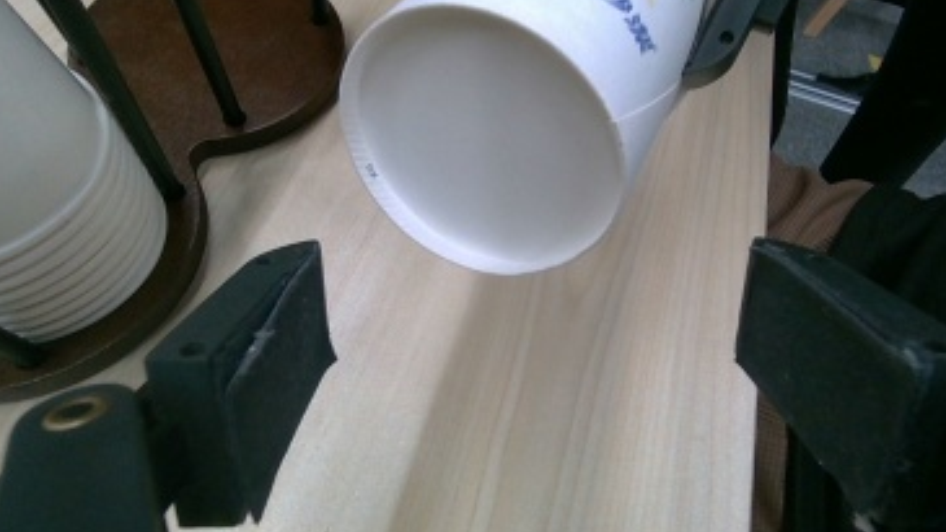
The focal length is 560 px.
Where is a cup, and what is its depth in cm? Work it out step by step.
Pixel: (509, 94)
Endpoints: (404, 0), (657, 133)
Size in pixels = √((657 − 404)² + (133 − 0)²) = 286 px
Real size ≈ 4.7 cm
Distance = focal length × real size ÷ size in pixels = 560 × 4.7 ÷ 286 = 9.2 cm
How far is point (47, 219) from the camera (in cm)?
13.6
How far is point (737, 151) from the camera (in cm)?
25.6
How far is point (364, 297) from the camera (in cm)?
19.8
